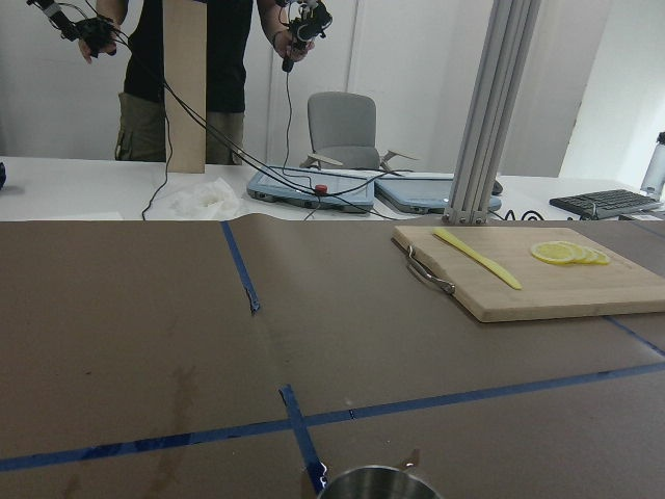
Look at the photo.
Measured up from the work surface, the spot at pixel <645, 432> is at 0 mm.
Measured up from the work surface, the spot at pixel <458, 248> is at 20 mm.
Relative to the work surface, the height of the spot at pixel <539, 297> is 18 mm.
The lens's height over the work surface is 260 mm.
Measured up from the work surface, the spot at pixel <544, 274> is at 17 mm.
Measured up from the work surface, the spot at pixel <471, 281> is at 17 mm.
